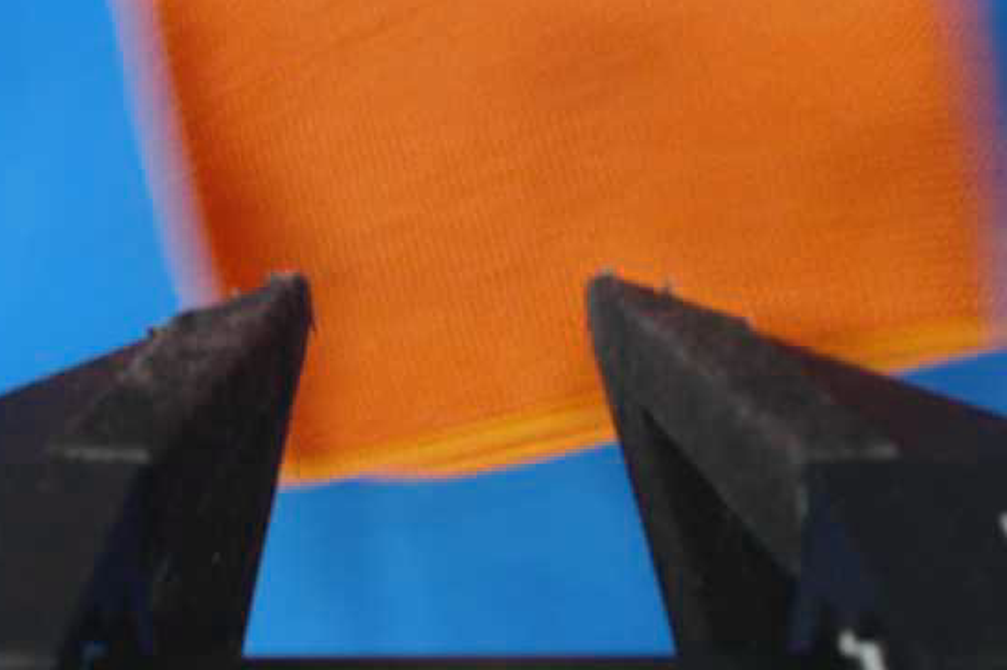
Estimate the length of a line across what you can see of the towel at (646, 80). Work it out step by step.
True size ≈ 14.9 cm
Edge pixels: (171, 144), (973, 37)
Size in the image = √((973 - 171)² + (144 - 37)²) = 809 px
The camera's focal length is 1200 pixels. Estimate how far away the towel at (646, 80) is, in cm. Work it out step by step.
Distance = focal length · true size / size in the image = 1200 · 14.9 / 809 = 22.1 cm
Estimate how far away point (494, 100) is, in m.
0.222
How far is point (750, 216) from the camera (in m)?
0.211
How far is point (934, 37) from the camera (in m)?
0.204
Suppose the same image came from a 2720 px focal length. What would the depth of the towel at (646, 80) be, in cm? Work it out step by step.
Distance = focal length · true size / size in the image = 2720 · 14.9 / 809 = 50.1 cm
